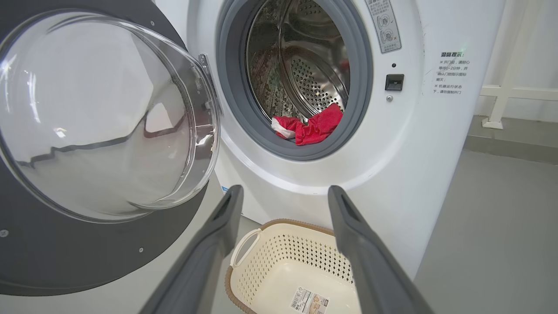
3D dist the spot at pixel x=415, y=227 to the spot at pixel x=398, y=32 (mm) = 313
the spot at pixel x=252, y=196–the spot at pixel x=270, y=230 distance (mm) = 130
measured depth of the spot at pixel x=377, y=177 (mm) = 367
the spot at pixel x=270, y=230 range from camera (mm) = 553
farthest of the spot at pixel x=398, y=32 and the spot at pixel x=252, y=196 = spot at pixel x=252, y=196
